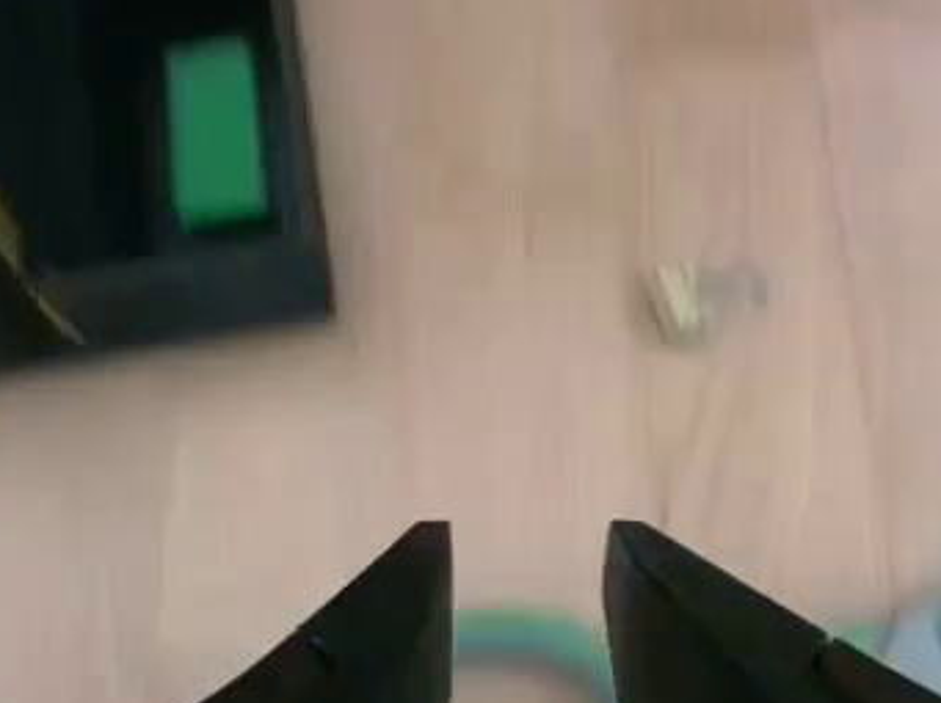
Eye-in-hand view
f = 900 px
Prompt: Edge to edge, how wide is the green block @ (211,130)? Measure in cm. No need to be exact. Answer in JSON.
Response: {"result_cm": 2}

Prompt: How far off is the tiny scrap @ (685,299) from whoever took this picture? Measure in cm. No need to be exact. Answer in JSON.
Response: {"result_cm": 19}

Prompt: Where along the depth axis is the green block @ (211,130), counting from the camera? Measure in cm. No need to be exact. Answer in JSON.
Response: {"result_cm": 20}

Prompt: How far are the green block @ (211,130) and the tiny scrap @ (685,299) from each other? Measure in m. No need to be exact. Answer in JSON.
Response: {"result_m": 0.11}

